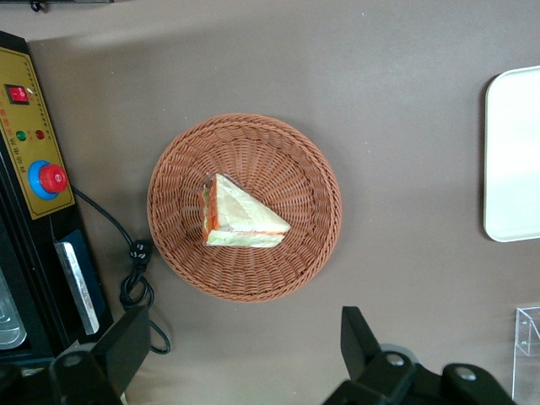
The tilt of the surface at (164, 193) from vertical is 27 degrees.
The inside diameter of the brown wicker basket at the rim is 27.2 cm.
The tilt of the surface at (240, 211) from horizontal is 75 degrees.
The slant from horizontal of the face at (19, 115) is 84 degrees.
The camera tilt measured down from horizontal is 76 degrees.
